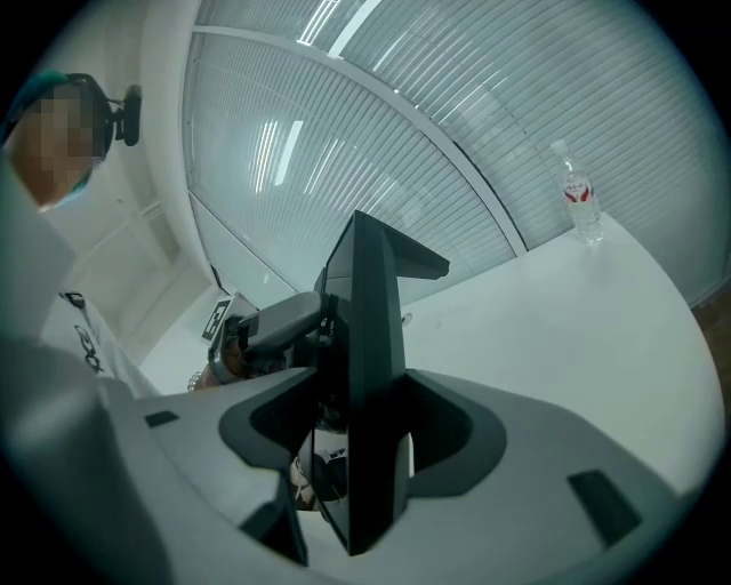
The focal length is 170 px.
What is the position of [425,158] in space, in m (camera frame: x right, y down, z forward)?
(0.159, -0.351, 0.386)

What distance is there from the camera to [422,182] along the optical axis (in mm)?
435

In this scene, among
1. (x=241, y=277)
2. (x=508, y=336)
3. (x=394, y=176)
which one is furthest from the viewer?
(x=241, y=277)

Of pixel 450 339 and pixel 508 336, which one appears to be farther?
pixel 450 339

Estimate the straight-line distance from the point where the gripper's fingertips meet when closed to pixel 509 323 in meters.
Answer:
0.388

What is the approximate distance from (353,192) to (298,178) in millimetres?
235

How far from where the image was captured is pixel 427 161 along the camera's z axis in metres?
0.390

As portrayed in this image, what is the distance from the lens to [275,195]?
65.9 cm

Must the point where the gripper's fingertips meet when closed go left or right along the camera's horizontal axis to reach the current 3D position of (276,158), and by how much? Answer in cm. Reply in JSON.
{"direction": "left", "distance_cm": 33.7}

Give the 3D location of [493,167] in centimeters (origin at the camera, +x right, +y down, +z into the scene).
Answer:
(32.3, -30.8, 32.3)

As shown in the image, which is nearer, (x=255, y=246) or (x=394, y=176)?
(x=394, y=176)

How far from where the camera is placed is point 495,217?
371 mm

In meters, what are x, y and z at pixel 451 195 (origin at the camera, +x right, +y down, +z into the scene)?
(0.243, -0.264, 0.427)

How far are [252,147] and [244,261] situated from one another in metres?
0.904

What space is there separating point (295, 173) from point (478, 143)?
60.2cm

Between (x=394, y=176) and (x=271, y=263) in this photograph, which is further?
(x=271, y=263)

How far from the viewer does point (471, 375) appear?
1.034ft

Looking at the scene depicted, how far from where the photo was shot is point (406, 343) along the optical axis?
22.64 inches

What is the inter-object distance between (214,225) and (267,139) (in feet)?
3.259

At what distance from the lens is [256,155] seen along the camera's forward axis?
54.5 cm

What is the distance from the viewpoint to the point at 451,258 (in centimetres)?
56.0

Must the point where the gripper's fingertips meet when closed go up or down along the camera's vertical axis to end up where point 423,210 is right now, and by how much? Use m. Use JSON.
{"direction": "up", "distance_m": 0.294}

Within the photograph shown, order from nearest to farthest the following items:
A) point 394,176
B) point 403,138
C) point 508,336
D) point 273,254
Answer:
point 508,336 < point 403,138 < point 394,176 < point 273,254

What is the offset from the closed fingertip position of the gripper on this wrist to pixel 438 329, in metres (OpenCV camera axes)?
(0.227, 0.072, 0.393)

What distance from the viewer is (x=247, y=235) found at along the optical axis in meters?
0.950

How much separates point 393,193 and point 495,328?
1.533ft

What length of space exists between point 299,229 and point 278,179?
0.233 m
